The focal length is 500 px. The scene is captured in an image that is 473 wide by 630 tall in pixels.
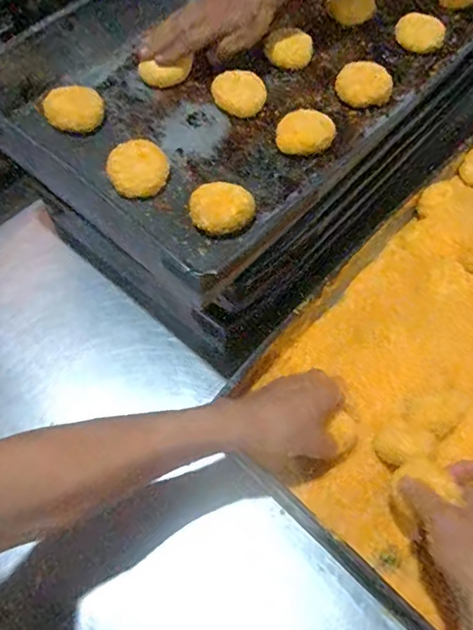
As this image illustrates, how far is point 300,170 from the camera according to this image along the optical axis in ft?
1.821

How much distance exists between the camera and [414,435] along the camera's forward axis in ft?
1.620

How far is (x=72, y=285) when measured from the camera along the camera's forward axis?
656 millimetres

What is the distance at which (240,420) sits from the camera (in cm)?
41.1

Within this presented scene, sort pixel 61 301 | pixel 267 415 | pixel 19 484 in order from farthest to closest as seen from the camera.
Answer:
1. pixel 61 301
2. pixel 267 415
3. pixel 19 484

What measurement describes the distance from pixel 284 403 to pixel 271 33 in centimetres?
46.6

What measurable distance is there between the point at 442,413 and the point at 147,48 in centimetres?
52.1

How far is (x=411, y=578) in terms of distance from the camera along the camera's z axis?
472 millimetres

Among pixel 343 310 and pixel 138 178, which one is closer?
pixel 138 178

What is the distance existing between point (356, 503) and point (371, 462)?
0.044 m

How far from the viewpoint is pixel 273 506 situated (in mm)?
509

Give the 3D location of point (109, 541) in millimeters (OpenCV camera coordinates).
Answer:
(-129, 231, 507)

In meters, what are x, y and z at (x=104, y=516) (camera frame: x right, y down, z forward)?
(-0.138, 0.210, 0.518)

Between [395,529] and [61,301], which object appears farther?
[61,301]

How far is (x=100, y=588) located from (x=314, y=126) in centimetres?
52.9

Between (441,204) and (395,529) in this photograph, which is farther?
(441,204)

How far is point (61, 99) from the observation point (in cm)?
55.1

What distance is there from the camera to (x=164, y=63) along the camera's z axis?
581mm

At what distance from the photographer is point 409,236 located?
62.6 centimetres

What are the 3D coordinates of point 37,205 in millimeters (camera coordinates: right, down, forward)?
(-281, -155, 702)

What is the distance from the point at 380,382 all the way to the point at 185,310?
0.788 feet

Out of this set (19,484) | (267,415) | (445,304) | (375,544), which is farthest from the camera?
(445,304)

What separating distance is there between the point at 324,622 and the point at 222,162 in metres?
0.480
